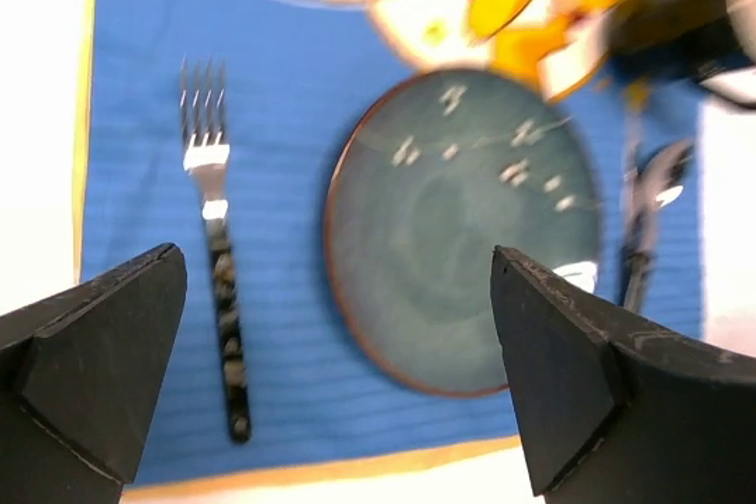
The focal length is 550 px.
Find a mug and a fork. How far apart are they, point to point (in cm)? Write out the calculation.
Mug: pixel (727, 14), depth ≈ 34.0 cm
Fork: pixel (204, 135), depth ≈ 31.0 cm
Gap across the image ≈ 32.5 cm
Depth gap = 34.0 − 31.0 = 3.0 cm
Total distance = √(gap across the image² + depth gap²) = √(32.5² + 3.0²) = 32.6 cm
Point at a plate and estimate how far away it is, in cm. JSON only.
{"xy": [461, 166], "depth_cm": 37.2}
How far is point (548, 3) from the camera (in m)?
0.414
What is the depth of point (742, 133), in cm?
50.8
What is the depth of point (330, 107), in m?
0.341
